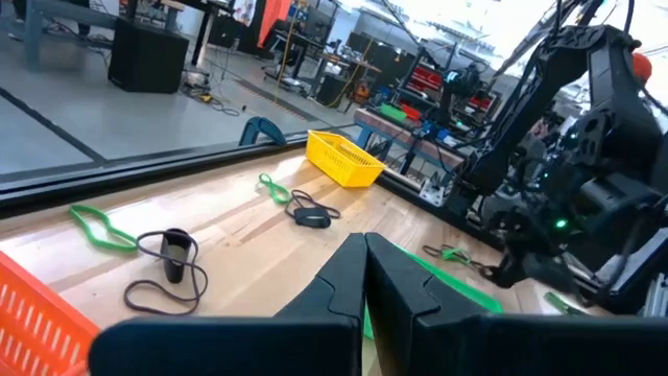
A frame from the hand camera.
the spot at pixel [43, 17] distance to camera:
2.73 metres
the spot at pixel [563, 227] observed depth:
0.42 metres
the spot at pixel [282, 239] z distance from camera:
0.42 metres
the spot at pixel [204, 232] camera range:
0.37 metres
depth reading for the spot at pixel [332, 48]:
5.04 metres
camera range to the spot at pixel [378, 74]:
4.89 metres
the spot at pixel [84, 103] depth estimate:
2.55 metres
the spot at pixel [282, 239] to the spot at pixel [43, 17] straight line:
3.60 metres
